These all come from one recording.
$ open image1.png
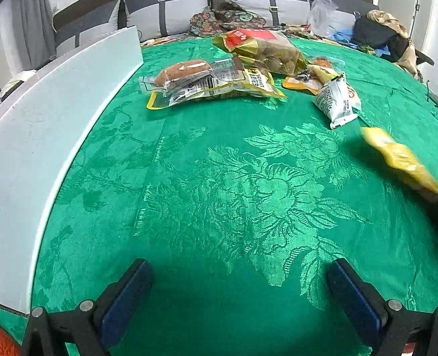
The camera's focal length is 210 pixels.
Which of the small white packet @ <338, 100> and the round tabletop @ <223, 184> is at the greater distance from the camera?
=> The small white packet
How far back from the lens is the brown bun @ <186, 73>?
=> 213 mm
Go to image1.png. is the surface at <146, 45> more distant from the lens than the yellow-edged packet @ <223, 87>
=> Yes
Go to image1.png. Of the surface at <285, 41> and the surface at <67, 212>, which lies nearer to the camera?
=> The surface at <67, 212>
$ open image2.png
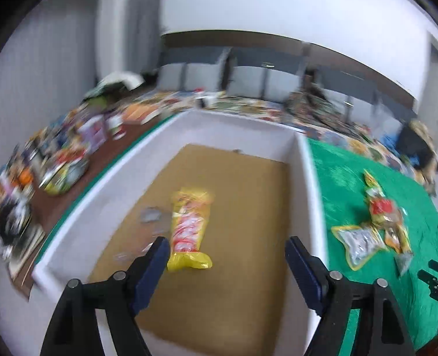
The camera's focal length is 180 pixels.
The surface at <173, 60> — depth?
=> 1232 mm
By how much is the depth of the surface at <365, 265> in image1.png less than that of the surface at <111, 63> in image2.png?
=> 1059 mm
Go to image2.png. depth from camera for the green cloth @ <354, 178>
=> 428 mm
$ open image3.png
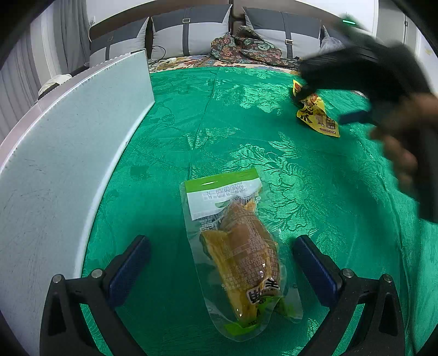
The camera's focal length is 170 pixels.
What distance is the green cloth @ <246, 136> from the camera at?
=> 182 mm
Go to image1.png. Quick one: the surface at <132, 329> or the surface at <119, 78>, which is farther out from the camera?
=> The surface at <119, 78>
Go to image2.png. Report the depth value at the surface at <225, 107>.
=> 997 mm
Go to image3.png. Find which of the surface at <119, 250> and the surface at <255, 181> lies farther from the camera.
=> The surface at <255, 181>
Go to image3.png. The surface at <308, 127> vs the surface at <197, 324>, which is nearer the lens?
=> The surface at <197, 324>
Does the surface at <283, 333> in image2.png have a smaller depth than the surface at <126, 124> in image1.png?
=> Yes
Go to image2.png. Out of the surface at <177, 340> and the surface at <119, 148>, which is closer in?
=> The surface at <177, 340>
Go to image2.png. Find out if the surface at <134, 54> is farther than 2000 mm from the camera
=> No
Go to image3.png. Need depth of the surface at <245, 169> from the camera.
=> 153 mm
